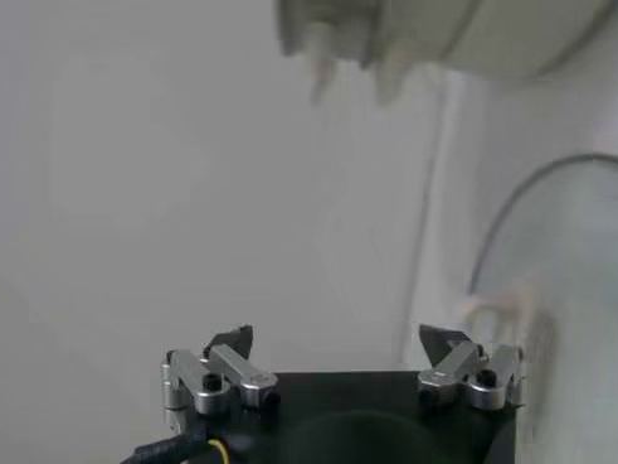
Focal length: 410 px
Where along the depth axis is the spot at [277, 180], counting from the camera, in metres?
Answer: 0.647 m
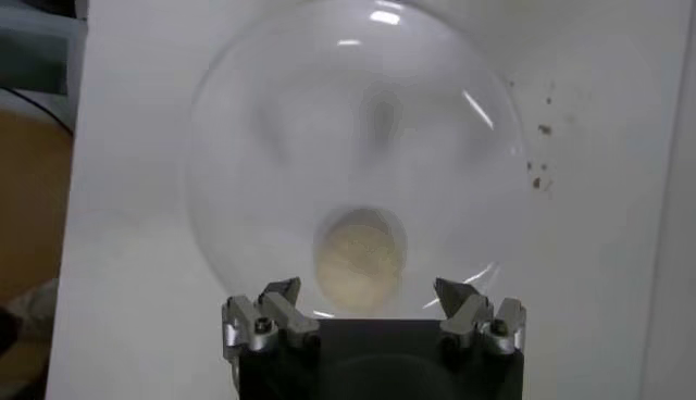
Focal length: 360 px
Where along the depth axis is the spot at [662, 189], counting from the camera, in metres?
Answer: 0.381 m
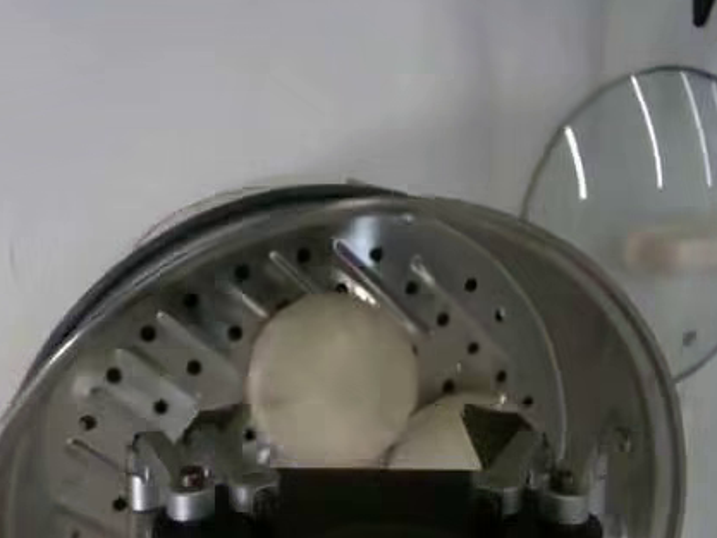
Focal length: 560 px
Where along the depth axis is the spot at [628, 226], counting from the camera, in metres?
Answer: 0.494 m
